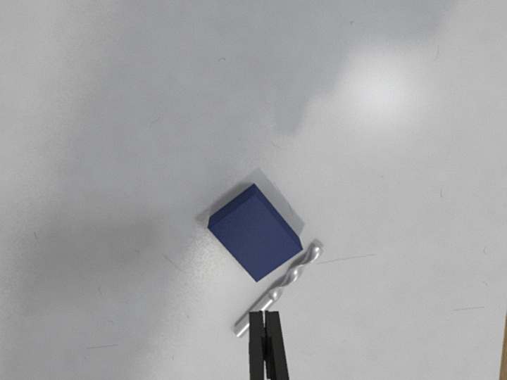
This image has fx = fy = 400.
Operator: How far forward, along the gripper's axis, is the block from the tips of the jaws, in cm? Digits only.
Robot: 10.1
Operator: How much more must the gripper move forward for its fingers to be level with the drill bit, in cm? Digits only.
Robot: 11.4
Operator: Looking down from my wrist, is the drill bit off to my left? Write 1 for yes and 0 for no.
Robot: 0
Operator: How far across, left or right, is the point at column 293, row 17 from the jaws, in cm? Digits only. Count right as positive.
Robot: 2.5
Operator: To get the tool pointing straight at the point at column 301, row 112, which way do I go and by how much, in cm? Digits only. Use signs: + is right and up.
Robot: [3.2, 7.0]
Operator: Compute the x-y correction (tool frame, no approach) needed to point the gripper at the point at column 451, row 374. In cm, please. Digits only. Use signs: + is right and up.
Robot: [16.1, -14.2]
